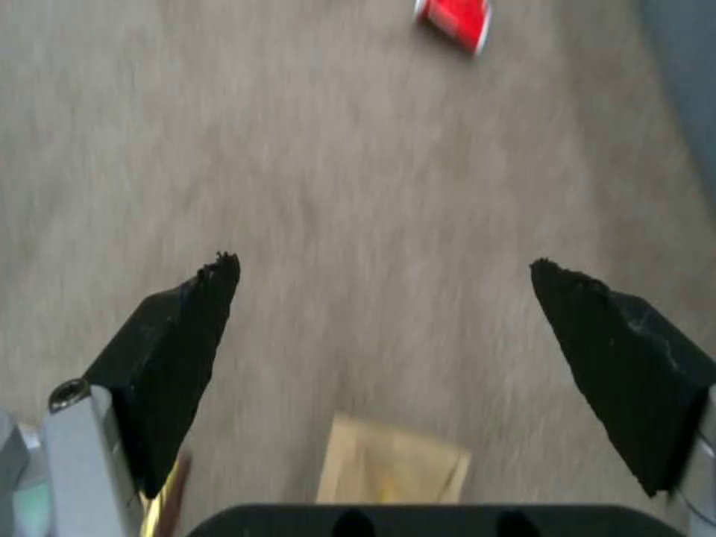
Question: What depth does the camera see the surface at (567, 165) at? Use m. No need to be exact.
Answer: Approx. 0.39 m

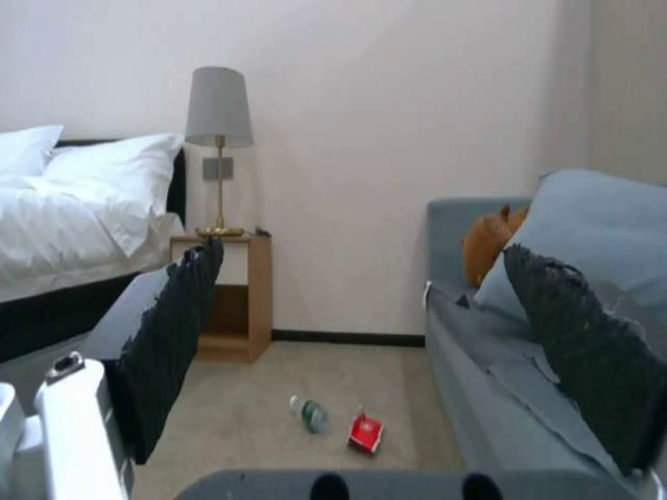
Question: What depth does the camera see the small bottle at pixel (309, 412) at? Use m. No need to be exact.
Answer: Approx. 1.05 m

